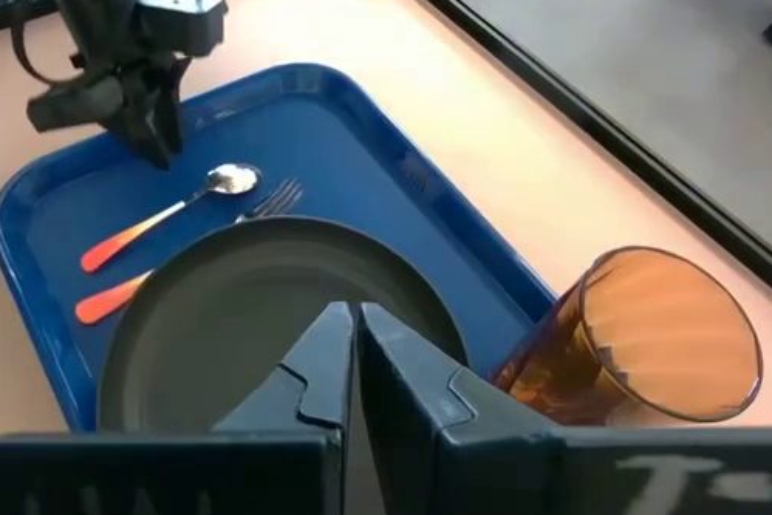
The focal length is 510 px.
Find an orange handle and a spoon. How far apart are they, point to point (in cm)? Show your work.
Orange handle: at (104, 302), depth: about 39.4 cm
Spoon: at (231, 180), depth: about 46.0 cm
Gap across the image: about 13.7 cm
Depth gap = 46.0 - 39.4 = 6.6 cm
Distance = sqrt(gap across the image^2 + depth gap^2) = sqrt(13.7^2 + 6.6^2) = 15.2 cm
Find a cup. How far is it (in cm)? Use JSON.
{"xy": [644, 342], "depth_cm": 27.3}
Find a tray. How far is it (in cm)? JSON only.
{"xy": [290, 121], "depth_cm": 51.2}
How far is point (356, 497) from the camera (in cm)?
31.6
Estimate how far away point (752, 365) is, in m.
0.231
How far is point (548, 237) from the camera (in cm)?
46.6
